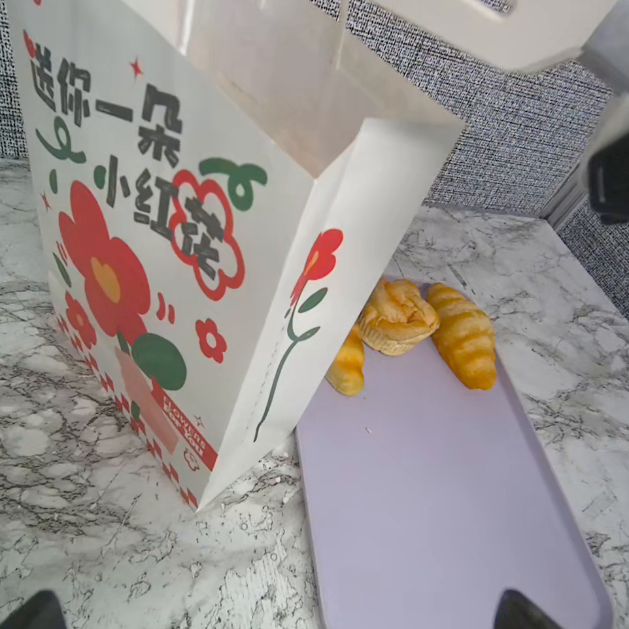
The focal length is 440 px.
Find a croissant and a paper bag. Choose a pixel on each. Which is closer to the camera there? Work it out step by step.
Croissant: pixel (467, 334), depth ≈ 48.2 cm
Paper bag: pixel (236, 152), depth ≈ 14.6 cm
Compare the depths: 14.6 < 48.2
Closer: paper bag
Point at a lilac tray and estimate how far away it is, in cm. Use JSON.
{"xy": [441, 516], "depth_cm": 38.8}
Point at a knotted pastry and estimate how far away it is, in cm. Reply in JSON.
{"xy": [397, 318], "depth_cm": 45.7}
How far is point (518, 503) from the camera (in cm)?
42.0
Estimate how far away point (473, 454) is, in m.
0.437
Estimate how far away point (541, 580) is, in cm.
38.0
